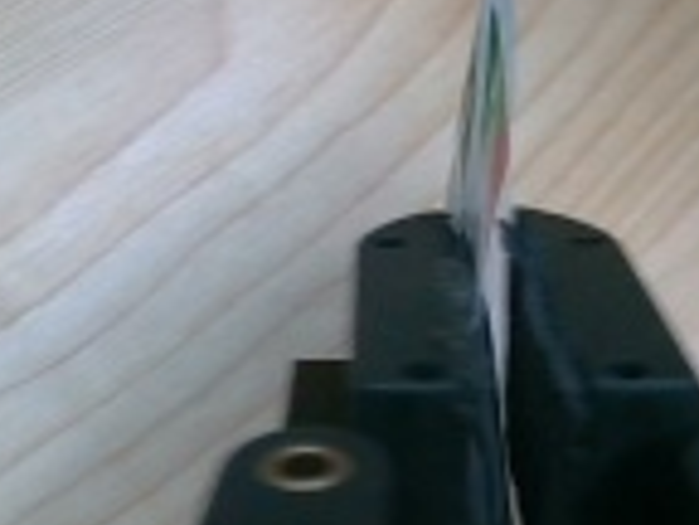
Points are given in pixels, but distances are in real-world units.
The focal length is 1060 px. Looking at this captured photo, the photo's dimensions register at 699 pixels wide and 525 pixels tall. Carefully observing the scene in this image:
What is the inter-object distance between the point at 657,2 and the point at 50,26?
0.363 feet

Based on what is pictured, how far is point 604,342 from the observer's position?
0.085 metres

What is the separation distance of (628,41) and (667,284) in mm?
49

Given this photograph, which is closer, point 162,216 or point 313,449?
point 313,449

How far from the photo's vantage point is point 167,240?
0.549 ft

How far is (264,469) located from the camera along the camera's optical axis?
0.072m

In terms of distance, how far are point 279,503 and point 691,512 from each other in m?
0.028

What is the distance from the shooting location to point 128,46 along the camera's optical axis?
7.15 inches

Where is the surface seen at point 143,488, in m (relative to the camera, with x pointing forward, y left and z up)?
(0.151, 0.029, -0.032)

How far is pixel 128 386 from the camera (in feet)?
0.515

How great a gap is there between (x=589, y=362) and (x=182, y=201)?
4.00 inches

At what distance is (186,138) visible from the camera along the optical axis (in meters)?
0.176

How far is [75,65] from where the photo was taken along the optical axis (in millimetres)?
179

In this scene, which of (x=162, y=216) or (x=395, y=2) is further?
(x=395, y=2)

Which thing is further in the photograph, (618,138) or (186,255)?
(618,138)

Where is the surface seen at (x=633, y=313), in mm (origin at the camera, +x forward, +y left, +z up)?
(90, -25, -4)

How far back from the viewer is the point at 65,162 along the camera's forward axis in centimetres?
17.1
